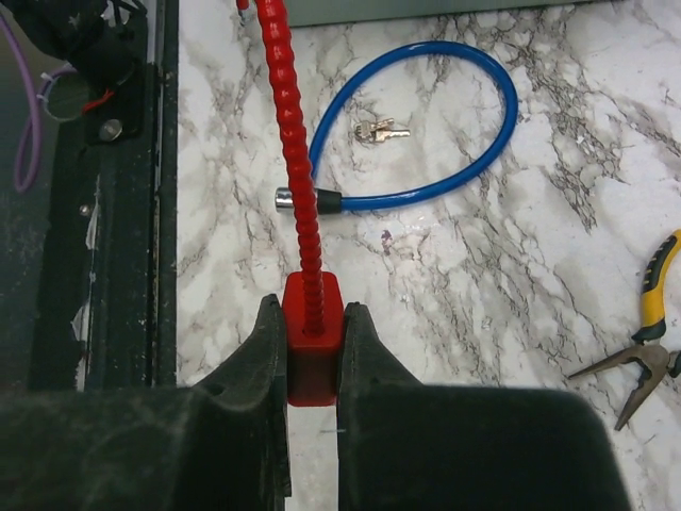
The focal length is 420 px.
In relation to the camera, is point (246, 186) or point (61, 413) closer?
point (61, 413)

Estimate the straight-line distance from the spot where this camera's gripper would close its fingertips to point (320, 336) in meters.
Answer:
0.034

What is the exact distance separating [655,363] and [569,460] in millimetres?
343

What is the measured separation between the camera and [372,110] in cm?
43.1

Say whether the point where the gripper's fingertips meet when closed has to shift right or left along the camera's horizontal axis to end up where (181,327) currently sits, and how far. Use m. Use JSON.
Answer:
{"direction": "left", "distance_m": 0.146}

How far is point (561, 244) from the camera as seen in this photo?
0.349 meters

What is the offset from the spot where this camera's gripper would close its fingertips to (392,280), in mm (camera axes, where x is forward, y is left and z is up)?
(218, -48, 0)

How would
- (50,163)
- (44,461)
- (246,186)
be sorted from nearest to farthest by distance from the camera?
(44,461) → (246,186) → (50,163)

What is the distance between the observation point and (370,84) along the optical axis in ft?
1.452

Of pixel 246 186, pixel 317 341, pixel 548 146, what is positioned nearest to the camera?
pixel 317 341

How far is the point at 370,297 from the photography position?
1.198 feet

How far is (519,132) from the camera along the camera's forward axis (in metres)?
0.390

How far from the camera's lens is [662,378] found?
29.4 centimetres

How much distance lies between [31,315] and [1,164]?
8.52 inches

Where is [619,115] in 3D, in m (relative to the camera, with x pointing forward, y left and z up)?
(0.378, -0.253, 0.131)

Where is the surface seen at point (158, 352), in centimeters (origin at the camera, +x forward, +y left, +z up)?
(39.0, 17.5, -8.9)

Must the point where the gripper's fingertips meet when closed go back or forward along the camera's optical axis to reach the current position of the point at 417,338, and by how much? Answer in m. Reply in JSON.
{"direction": "forward", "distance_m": 0.197}

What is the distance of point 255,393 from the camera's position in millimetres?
75

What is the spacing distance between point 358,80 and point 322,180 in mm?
119

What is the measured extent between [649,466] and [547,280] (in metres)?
0.145

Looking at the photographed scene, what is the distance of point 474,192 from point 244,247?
0.223m

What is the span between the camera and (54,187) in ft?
1.562

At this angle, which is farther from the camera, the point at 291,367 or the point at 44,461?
the point at 291,367

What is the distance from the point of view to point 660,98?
376mm

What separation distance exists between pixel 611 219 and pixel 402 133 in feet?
0.660

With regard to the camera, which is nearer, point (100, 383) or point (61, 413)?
point (61, 413)

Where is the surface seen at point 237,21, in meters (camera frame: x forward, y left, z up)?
(0.515, 0.132, 0.295)
